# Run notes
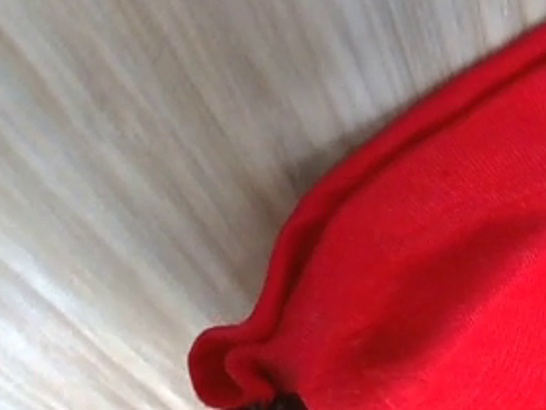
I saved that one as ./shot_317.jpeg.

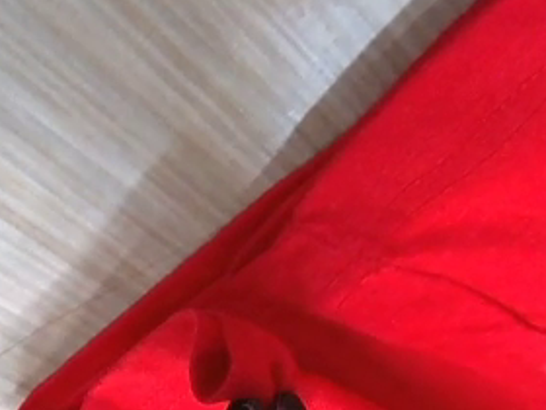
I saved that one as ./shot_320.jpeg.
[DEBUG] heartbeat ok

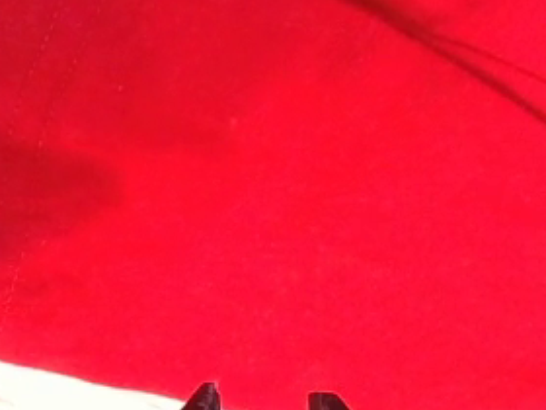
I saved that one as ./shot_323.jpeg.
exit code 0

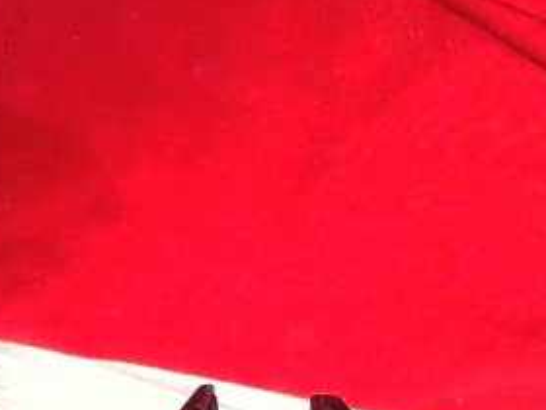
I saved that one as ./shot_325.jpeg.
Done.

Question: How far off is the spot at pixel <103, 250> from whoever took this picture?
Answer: 17.0 cm

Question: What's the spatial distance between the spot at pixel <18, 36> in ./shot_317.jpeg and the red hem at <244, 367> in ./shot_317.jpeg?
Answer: 6.3 cm

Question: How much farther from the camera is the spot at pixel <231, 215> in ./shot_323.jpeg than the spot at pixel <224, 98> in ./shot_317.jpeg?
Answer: 6.1 cm

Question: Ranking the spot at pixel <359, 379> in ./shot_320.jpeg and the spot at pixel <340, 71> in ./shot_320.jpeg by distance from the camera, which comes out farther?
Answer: the spot at pixel <359, 379> in ./shot_320.jpeg

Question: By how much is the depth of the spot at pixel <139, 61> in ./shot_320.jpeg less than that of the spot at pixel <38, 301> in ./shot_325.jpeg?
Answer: 3.5 cm

